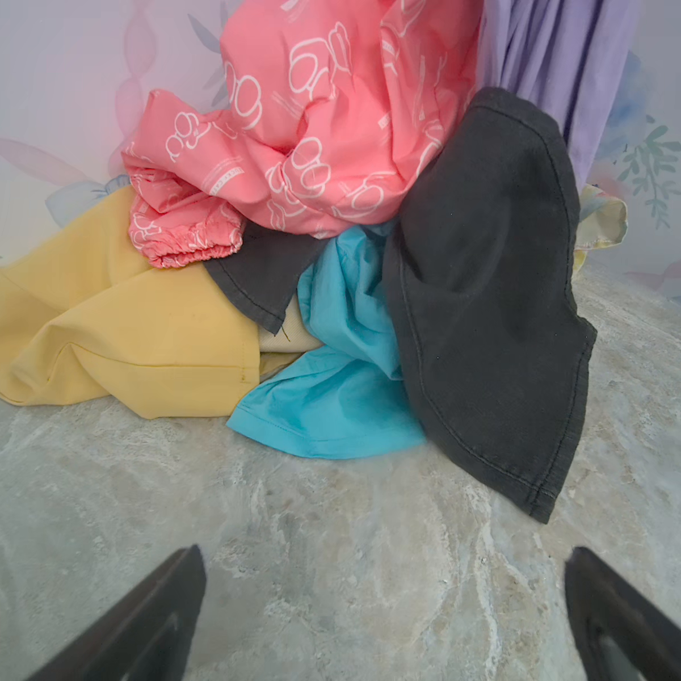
The coral-pink cloth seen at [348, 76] right of the gripper? (Y/N)
Answer:
N.
How far must the jaws travel forward to reach the level of the coral-pink cloth? A rough figure will do. Tell me briefly.
Answer:
10 inches ahead.
What vertical jog, in the gripper's own frame, puts the fingertips in line with the coral-pink cloth? A rough figure will do. Answer in a sentence.
Answer:
Nudge it 5 inches up.
